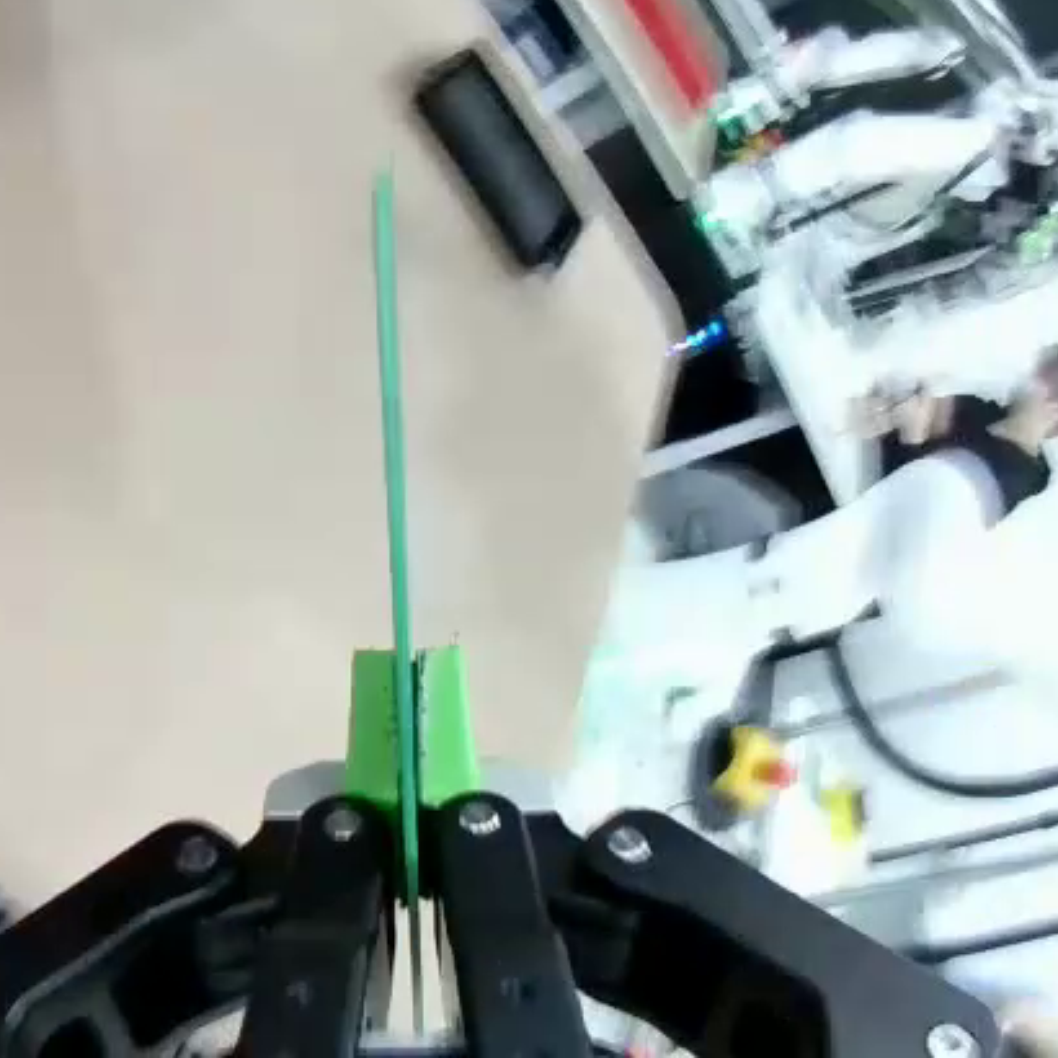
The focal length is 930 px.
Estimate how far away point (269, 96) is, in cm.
53.9
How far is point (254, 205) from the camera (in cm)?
49.7
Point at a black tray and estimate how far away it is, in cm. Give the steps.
Position in the image: (496, 161)
Edge pixels: (437, 64), (562, 260)
Size in pixels = sqrt((562 - 437)**2 + (260 - 64)**2) = 232 px
Actual size ~ 18.7 cm
Distance from the camera = focal length * actual size / size in pixels = 930 * 18.7 / 232 = 75.0 cm
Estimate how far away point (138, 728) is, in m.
0.339
